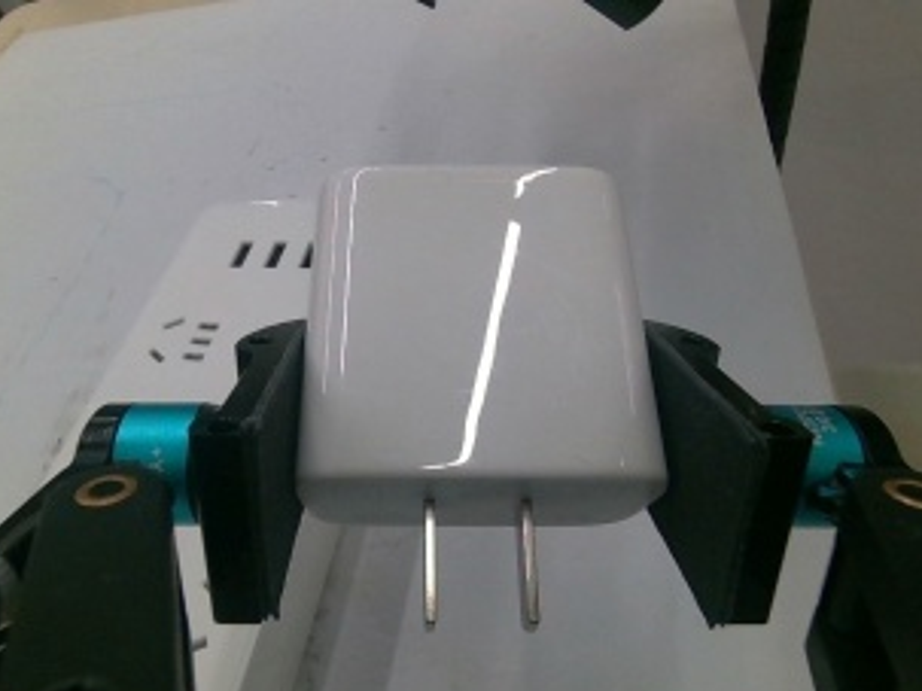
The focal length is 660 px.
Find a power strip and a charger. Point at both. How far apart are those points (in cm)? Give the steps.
Power strip: pixel (223, 327), depth ≈ 22.3 cm
Charger: pixel (473, 345), depth ≈ 9.4 cm
Gap in the image plane ≈ 7.3 cm
Depth gap = 22.3 − 9.4 = 12.9 cm
Distance = √(gap in the image plane² + depth gap²) = √(7.3² + 12.9²) = 14.8 cm
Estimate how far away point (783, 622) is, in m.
0.162
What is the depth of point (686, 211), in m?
0.253
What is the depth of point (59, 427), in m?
0.253
